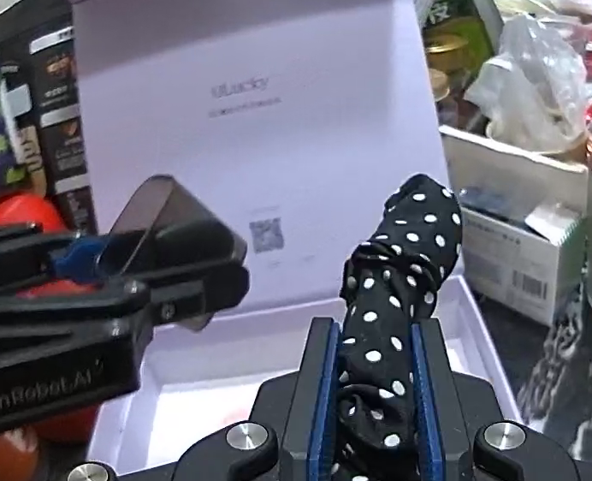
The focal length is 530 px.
Q: the surface at 318,311 vs the surface at 155,243, which is further away
A: The surface at 318,311
Q: the pale lilac gift box at 472,321 vs the surface at 213,337, which is further away
A: The surface at 213,337
Q: the surface at 407,30 vs the surface at 467,210, which is further away
A: The surface at 467,210
Q: What's the depth to the surface at 358,72 in centimetres?
A: 29.6 cm
Q: how far between the pale lilac gift box at 472,321 and the surface at 213,337
(in centimetres)
A: 16.2 cm
Q: Estimate how far from the lens the surface at 300,113 is. (in centimetres)
A: 30.3 cm
